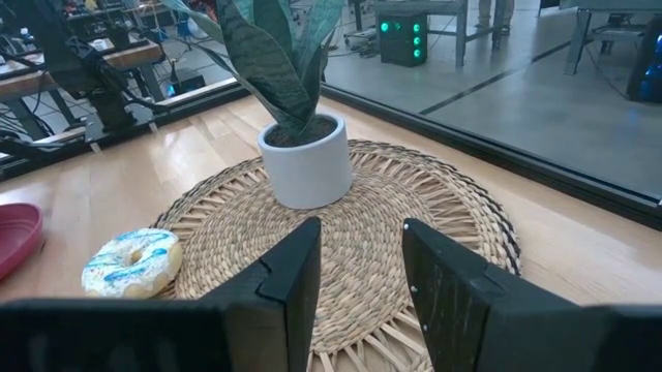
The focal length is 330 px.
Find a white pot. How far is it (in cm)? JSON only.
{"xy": [308, 168], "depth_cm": 33.9}
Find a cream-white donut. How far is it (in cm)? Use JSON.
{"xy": [134, 265], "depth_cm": 29.5}
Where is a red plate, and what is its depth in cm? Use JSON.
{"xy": [22, 223], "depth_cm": 43.5}
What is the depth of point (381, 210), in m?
0.347
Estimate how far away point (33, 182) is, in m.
0.565
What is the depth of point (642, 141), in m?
1.589
